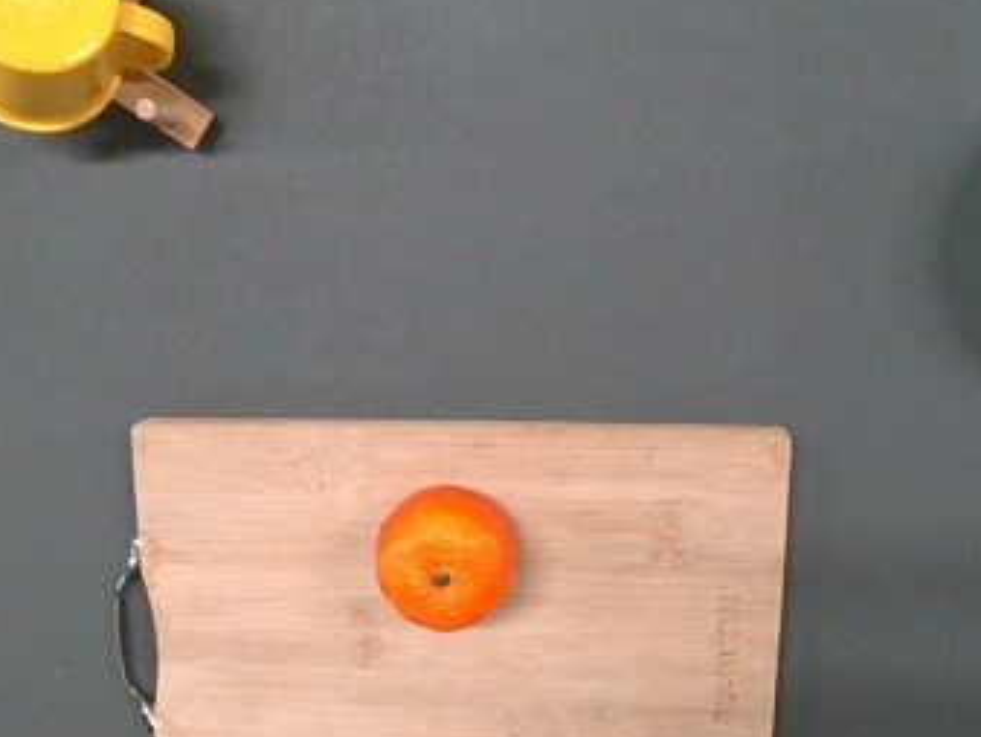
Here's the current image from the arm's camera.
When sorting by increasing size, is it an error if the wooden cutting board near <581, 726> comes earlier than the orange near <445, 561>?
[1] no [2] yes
[2] yes
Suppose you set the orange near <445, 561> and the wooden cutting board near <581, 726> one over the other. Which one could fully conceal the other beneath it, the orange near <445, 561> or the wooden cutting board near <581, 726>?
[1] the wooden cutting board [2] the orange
[1] the wooden cutting board
